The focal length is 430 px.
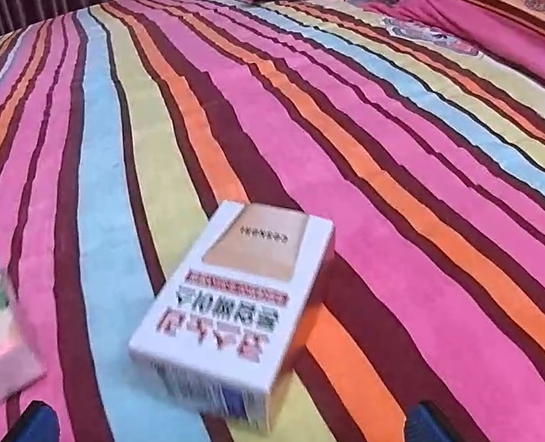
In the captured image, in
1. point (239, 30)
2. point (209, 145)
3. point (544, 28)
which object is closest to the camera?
point (209, 145)

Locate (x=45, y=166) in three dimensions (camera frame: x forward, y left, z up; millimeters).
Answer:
(276, 160, 43)

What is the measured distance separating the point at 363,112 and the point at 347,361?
0.21m

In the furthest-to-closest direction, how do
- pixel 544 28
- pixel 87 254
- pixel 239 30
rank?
pixel 239 30
pixel 544 28
pixel 87 254

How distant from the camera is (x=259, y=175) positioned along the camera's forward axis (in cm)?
24.8

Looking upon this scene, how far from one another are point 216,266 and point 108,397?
63 mm

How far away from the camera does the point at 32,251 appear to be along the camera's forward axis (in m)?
0.20

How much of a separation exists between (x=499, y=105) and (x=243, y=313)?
0.32 metres

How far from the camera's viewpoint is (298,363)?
14.9 centimetres

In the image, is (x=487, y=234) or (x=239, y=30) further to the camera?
(x=239, y=30)

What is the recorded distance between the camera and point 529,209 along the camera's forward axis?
0.710 ft

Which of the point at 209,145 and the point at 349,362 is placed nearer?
the point at 349,362

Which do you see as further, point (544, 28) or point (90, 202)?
point (544, 28)

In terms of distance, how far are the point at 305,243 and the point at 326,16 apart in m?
0.53

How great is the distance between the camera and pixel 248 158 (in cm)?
26.3

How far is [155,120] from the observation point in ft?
1.03

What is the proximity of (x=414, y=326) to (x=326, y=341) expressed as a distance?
3.6cm

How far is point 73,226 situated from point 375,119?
0.21 meters

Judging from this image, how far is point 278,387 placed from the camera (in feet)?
0.39

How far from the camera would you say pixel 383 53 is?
429mm

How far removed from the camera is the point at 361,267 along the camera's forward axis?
0.19 m

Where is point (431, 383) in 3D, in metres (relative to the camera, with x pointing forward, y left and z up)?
(0.139, -0.059, -0.056)

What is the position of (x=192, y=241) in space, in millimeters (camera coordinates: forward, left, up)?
(204, 38, -10)
